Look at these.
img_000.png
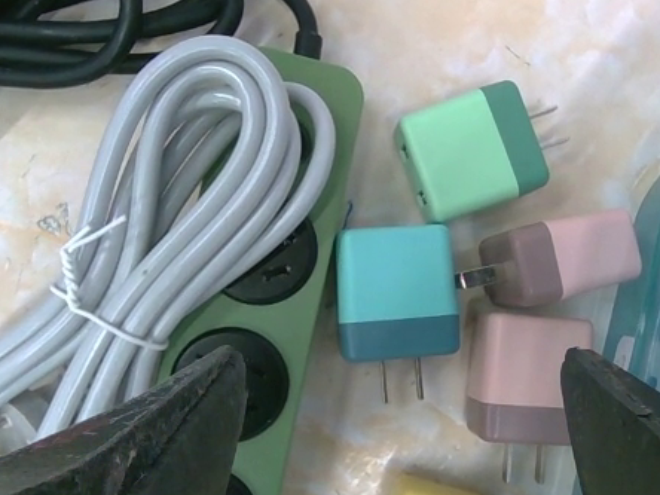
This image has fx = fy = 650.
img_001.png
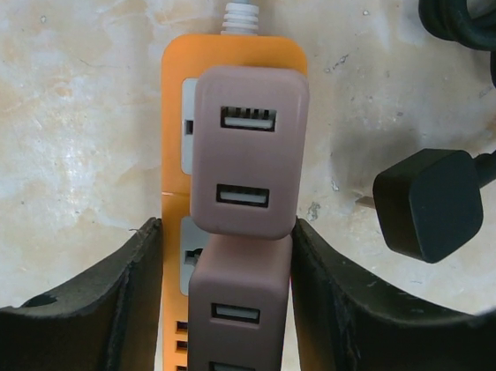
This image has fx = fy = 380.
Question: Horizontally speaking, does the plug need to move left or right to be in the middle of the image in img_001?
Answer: left

